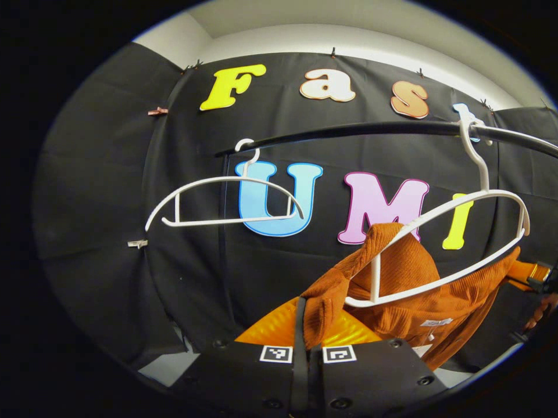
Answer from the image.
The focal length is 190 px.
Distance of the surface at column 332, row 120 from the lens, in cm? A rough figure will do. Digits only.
64

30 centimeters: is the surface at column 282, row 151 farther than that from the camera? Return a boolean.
true

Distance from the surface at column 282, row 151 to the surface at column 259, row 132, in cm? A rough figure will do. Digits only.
13

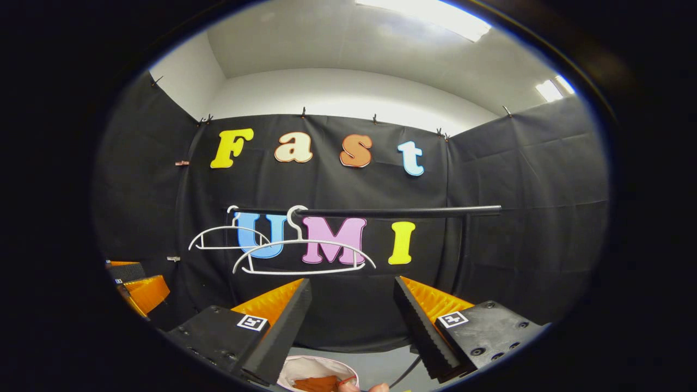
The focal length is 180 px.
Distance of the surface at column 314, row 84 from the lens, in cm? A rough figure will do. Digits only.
142

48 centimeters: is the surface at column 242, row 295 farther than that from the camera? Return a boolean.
true

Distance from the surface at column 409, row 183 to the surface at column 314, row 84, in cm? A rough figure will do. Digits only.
148

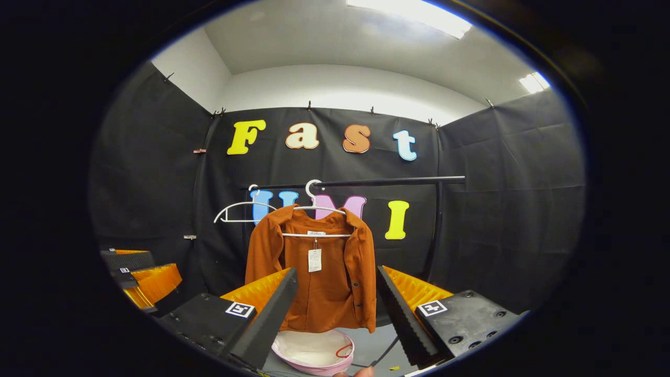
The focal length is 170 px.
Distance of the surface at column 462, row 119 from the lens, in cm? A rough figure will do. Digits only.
105

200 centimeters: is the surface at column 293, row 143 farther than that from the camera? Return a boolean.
false

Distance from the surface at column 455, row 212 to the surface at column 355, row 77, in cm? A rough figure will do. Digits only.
196

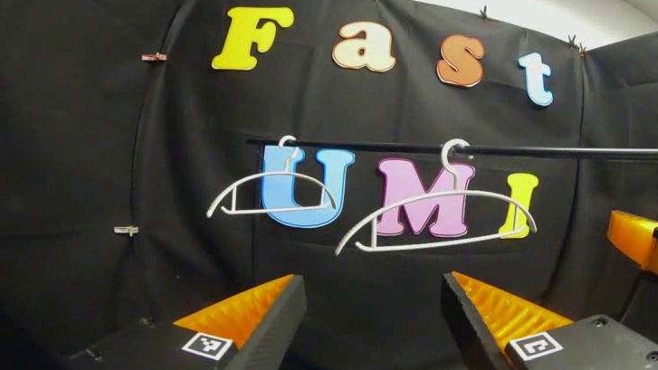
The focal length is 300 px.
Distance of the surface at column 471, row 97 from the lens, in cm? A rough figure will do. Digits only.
95

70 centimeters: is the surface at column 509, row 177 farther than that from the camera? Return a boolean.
true

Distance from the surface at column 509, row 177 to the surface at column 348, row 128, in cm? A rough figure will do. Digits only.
63

